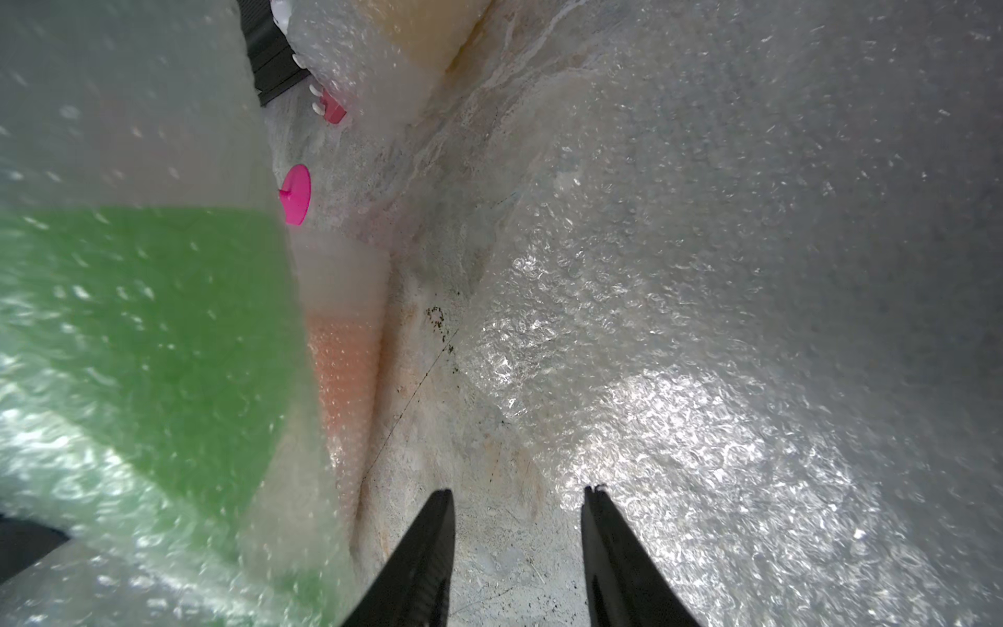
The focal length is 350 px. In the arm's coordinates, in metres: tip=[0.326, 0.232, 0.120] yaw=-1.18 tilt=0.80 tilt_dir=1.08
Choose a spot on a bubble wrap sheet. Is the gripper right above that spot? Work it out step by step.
Bubble wrap sheet: at (729, 340)
Spot straight below the gripper: (626, 436)
Gap right in the picture ≈ 0.050 m
Gap up in the picture ≈ 0.047 m
Picture right, in the arm's axes = (cos(yaw), sin(yaw)) = (cos(-1.18), sin(-1.18)) = (0.381, -0.925)
Picture up, in the arm's axes = (-sin(yaw), cos(yaw)) = (0.925, 0.381)
Move = gap right * picture right + gap up * picture up = 0.050 * (0.381, -0.925) + 0.047 * (0.925, 0.381) = (0.063, -0.028) m
Target = tip + move = (0.326, 0.232) + (0.063, -0.028) = (0.389, 0.204) m
Length of the move = sqrt(0.063^2 + (-0.028)^2) = 0.069 m
Lined up (within 0.02 m)? 0.069 >= 0.02, so no
